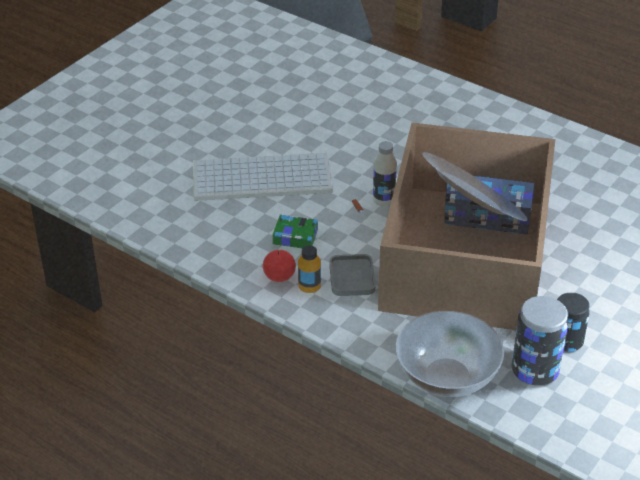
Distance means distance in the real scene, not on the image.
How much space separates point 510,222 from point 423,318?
0.370m

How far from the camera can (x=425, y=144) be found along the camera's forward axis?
2.709 m

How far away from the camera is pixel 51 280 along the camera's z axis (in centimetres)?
389.0

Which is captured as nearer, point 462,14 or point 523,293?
point 523,293

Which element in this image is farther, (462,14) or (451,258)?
(462,14)

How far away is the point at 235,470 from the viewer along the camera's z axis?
133.62 inches

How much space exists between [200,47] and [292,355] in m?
0.975

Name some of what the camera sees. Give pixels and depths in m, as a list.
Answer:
- tray [352, 275]: 2.583 m

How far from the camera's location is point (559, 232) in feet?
8.812

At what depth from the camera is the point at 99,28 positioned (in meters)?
5.050

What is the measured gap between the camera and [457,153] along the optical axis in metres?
2.708

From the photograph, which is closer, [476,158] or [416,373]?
[416,373]

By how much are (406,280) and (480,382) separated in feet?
0.895

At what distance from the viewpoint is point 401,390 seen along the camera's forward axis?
93.30 inches

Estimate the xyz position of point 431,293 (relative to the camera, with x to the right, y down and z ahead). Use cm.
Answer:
(21.3, 10.2, 245.1)

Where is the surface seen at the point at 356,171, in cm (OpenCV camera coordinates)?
(8.1, -15.2, 284.4)

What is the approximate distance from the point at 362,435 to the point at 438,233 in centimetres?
97.9

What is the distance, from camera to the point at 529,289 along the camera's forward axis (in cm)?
239.4
